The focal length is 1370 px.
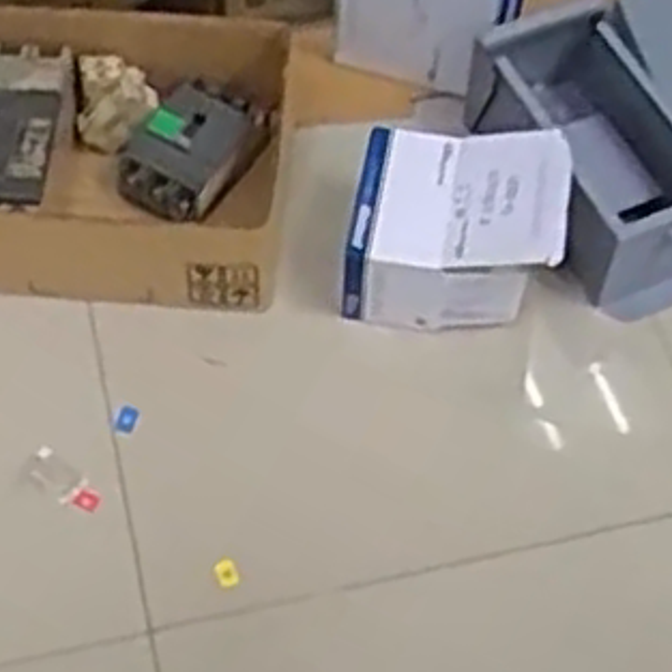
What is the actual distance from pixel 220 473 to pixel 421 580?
0.758 feet

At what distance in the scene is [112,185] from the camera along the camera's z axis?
1549 mm

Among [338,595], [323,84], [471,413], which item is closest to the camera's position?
[338,595]

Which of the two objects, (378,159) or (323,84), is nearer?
(378,159)

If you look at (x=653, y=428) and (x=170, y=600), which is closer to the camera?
(x=170, y=600)

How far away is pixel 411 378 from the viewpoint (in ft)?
4.842

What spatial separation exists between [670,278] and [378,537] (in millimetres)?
403

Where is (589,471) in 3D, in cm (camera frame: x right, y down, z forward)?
(26.6, 14.2, 142.7)

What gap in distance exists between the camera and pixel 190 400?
1418mm

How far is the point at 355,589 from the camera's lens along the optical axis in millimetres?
1321

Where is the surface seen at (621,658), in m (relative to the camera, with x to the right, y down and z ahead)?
(0.300, 0.339, 1.428)

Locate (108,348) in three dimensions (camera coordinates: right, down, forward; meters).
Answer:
(-0.238, 0.014, 1.433)

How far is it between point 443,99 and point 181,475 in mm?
532

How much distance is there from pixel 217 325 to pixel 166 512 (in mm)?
214

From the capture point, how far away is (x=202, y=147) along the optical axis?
1.508m

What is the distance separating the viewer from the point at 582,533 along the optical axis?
1.356 meters

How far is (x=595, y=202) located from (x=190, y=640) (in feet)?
2.013

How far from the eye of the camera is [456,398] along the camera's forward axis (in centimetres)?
148.1

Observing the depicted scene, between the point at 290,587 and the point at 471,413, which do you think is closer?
the point at 290,587

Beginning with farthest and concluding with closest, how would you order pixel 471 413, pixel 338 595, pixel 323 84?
pixel 323 84 → pixel 471 413 → pixel 338 595

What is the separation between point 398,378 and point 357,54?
0.395 metres

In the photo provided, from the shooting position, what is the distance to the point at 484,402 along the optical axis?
4.862 feet

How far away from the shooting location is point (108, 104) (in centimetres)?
153.0
